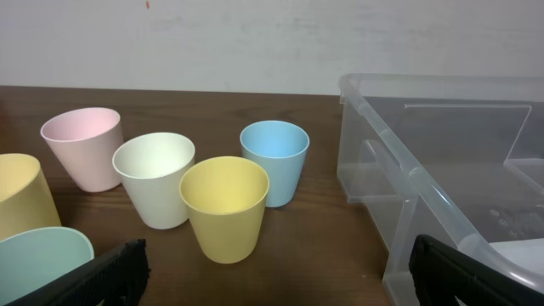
Suppose the yellow cup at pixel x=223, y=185 is slid to the left in the camera's view while the gripper stays still. Relative to the gripper, is the yellow cup moving away from it or toward it?

away from it

Would a small move of the gripper to the camera's right take it farther from the yellow cup?

yes

